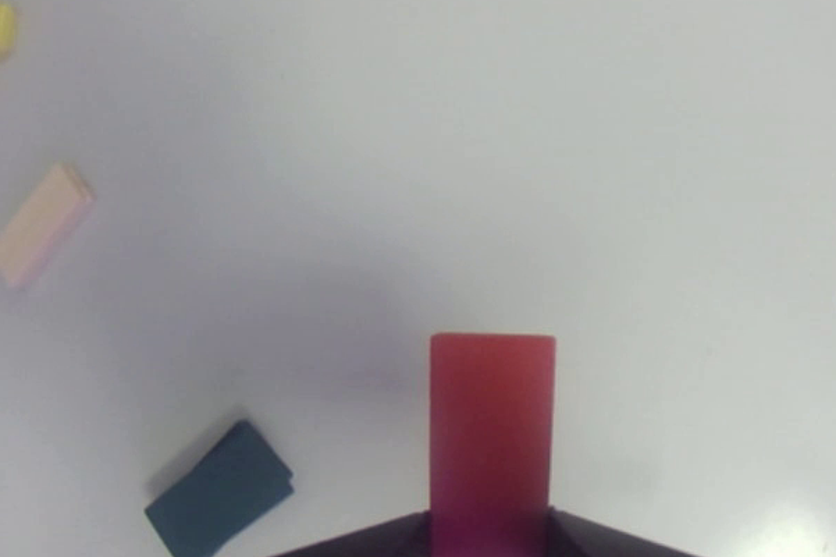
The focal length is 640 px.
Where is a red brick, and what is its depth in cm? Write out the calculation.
Location: (493, 442)
Edges: (429, 451), (551, 451)
Apparent size = 551 - 429 = 122 px
Actual size ≈ 2.5 cm
Distance from the camera = focal length * actual size / apparent size = 640 * 2.5 / 122 = 13.1 cm
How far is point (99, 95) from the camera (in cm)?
17.2
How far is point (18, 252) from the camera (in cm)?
16.2
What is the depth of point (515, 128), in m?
0.173
